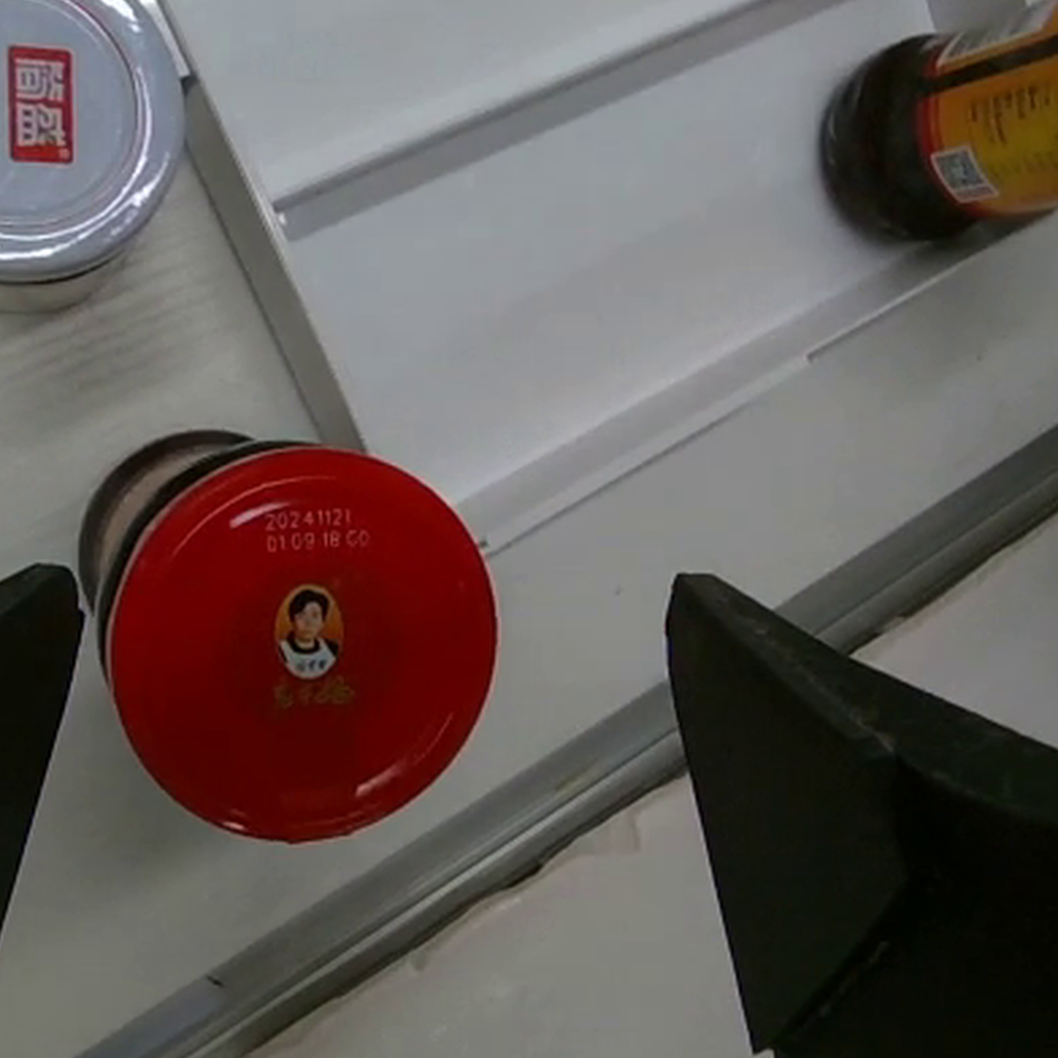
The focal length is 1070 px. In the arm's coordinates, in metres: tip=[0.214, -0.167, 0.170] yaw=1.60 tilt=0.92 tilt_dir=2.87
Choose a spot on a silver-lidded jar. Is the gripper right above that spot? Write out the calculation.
Silver-lidded jar: at (6, 101)
Where the gripper would land: (322, 577)
Offset right in the picture ≈ -0.047 m
Offset up in the picture ≈ 0.082 m
Picture right, in the arm's axes = (cos(yaw), sin(yaw)) = (cos(1.60), sin(1.60)) = (-0.029, 1.000)
Picture up, in the arm's axes = (-sin(yaw), cos(yaw)) = (-1.000, -0.029)
Move = offset right · picture right + offset up · picture up = -0.047 · (-0.029, 1.000) + 0.082 · (-1.000, -0.029) = (-0.081, -0.049) m
Goal = tip + move = (0.214, -0.167) + (-0.081, -0.049) = (0.133, -0.216) m
Distance to move = √((-0.081)² + (-0.049)²) = 0.095 m
Lined up (within 0.02 m)? 0.095 ≥ 0.02, so no
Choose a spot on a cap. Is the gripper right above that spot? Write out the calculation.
Cap: at (301, 621)
Where the gripper would land: (322, 577)
Offset right in the picture ≈ -0.003 m
Offset up in the picture ≈ -0.007 m
Picture right, in the arm's axes = (cos(yaw), sin(yaw)) = (cos(1.60), sin(1.60)) = (-0.029, 1.000)
Picture up, in the arm's axes = (-sin(yaw), cos(yaw)) = (-1.000, -0.029)
Move = offset right · picture right + offset up · picture up = -0.003 · (-0.029, 1.000) + (-0.007) · (-1.000, -0.029) = (0.007, -0.003) m
Goal = tip + move = (0.214, -0.167) + (0.007, -0.003) = (0.221, -0.170) m
Distance to move = √(0.007² + (-0.003)²) = 0.008 m
Lined up (within 0.02 m)? 0.008 < 0.02, so yes
